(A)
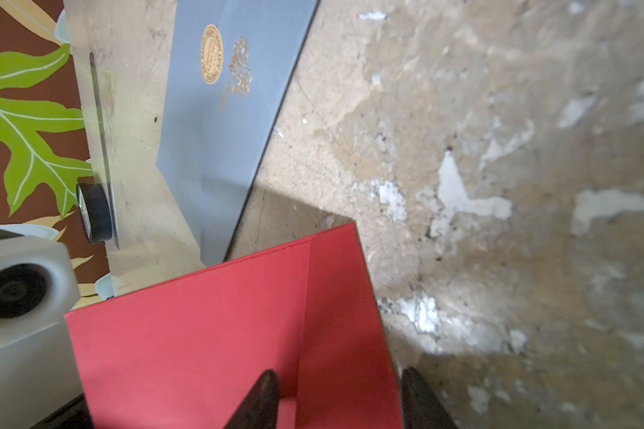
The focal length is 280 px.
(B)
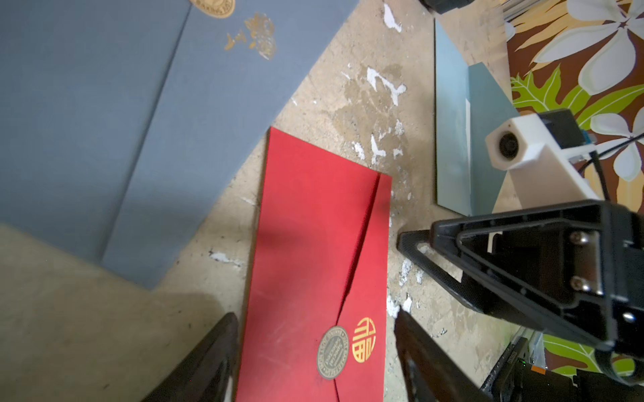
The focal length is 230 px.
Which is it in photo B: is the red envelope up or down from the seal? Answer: Up
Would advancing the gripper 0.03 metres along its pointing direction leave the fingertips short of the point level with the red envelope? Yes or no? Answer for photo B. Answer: Yes
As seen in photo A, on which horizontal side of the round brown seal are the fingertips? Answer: Right
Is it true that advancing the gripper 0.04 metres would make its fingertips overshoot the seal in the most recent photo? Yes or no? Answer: Yes
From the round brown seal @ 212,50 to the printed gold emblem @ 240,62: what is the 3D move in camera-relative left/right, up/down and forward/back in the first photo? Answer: Right: 0.02 metres, down: 0.01 metres and back: 0.01 metres
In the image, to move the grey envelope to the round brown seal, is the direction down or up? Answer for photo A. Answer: Up
